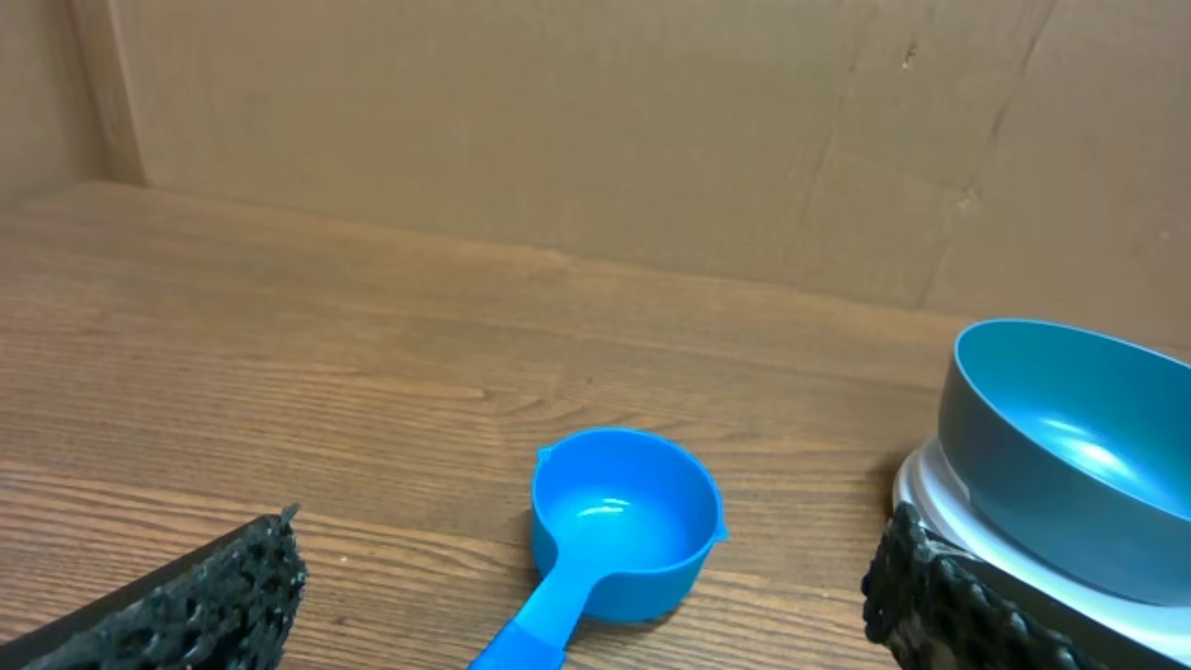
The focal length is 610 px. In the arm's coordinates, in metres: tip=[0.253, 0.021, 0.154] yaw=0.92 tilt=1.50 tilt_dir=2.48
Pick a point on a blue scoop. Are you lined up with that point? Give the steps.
Blue scoop: pixel (629, 529)
Going straight down, the gripper lands: below the image
Gap right in the image ≈ 0.041 m
Gap up in the image ≈ 0.151 m
Image right, in the arm's axes = (cos(yaw), sin(yaw)) = (cos(0.92), sin(0.92)) = (0.606, 0.796)
Image up, in the arm's axes = (-sin(yaw), cos(yaw)) = (-0.796, 0.606)
Move = gap right * image right + gap up * image up = 0.041 * (0.606, 0.796) + 0.151 * (-0.796, 0.606) = (-0.095, 0.124) m
New position = tip + move = (0.253, 0.021) + (-0.095, 0.124) = (0.158, 0.145) m
Length of the move = sqrt((-0.095)^2 + 0.124^2) = 0.156 m
Lined up (within 0.02 m)? 0.156 >= 0.02, so no
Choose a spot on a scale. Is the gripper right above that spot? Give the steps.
Scale: pixel (927, 486)
Going straight down, the gripper lands: below the image
Gap right in the image ≈ 0.197 m
Gap up in the image ≈ 0.172 m
Image right, in the arm's axes = (cos(yaw), sin(yaw)) = (cos(0.92), sin(0.92)) = (0.606, 0.796)
Image up, in the arm's axes = (-sin(yaw), cos(yaw)) = (-0.796, 0.606)
Move = gap right * image right + gap up * image up = 0.197 * (0.606, 0.796) + 0.172 * (-0.796, 0.606) = (-0.018, 0.261) m
New position = tip + move = (0.253, 0.021) + (-0.018, 0.261) = (0.235, 0.282) m
Length of the move = sqrt((-0.018)^2 + 0.261^2) = 0.262 m
Lined up (within 0.02 m)? 0.262 >= 0.02, so no
